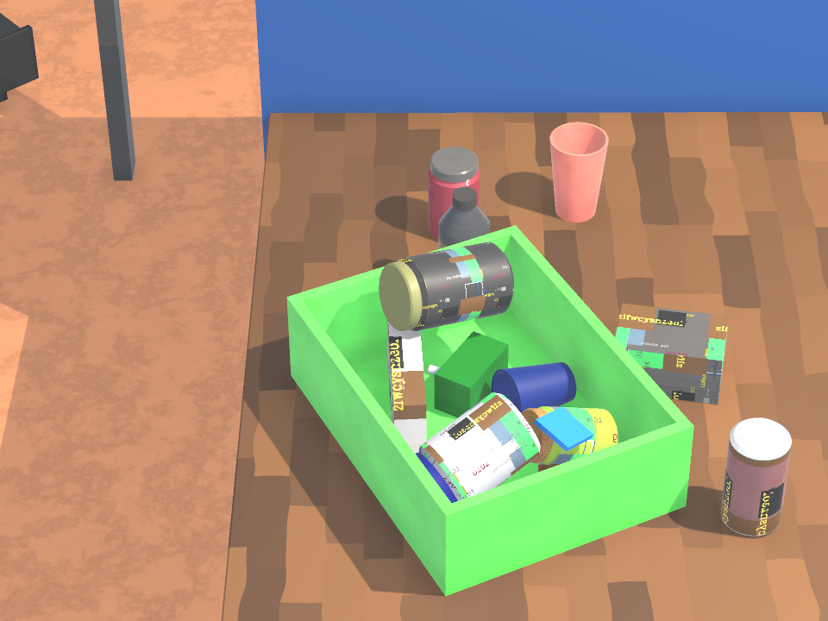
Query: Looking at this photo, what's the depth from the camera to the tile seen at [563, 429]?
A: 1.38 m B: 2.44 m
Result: B: 2.44 m
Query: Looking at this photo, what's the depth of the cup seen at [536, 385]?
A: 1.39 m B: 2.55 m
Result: B: 2.55 m
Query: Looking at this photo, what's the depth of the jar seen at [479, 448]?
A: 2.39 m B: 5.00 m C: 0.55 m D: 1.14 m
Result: A: 2.39 m
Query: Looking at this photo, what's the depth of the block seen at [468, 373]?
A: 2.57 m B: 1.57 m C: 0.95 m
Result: A: 2.57 m
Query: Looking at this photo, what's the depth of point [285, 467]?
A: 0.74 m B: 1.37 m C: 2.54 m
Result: C: 2.54 m
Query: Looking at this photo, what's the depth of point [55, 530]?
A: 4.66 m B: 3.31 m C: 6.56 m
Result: B: 3.31 m
